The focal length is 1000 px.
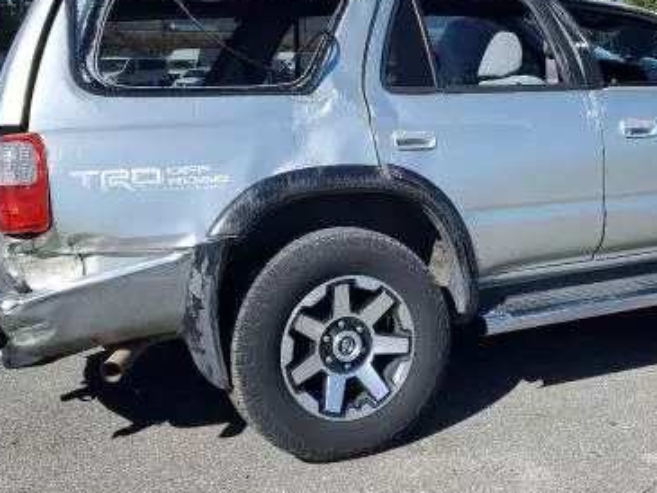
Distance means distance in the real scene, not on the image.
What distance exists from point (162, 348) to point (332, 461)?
1.72 meters

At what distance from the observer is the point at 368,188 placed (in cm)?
374

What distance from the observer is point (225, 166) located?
358 cm

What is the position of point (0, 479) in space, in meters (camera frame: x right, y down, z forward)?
(-1.18, 0.84, 3.78)

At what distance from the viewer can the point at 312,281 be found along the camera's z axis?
364 centimetres

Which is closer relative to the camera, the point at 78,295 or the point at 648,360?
the point at 78,295

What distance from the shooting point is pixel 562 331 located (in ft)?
17.7

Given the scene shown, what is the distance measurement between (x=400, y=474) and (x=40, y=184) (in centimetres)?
164

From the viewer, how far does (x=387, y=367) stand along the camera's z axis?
12.7ft

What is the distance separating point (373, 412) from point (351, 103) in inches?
46.3

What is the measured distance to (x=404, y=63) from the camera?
3.95 m

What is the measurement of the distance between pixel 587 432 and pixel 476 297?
0.70 m

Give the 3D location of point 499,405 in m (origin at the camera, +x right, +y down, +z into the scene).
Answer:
(0.74, 0.69, 4.33)

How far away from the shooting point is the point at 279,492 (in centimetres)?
359

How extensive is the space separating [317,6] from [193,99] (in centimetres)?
95

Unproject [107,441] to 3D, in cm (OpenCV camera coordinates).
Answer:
(-87, 77, 409)

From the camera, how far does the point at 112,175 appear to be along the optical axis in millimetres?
3478

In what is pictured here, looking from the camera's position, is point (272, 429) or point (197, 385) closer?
point (272, 429)

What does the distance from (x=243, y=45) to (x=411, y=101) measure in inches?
37.9

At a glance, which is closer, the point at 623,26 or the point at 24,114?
the point at 24,114

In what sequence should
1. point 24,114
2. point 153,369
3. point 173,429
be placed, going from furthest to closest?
point 153,369 > point 173,429 > point 24,114

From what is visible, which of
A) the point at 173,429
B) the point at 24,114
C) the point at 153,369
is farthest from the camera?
the point at 153,369

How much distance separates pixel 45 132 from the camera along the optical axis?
3.45 meters
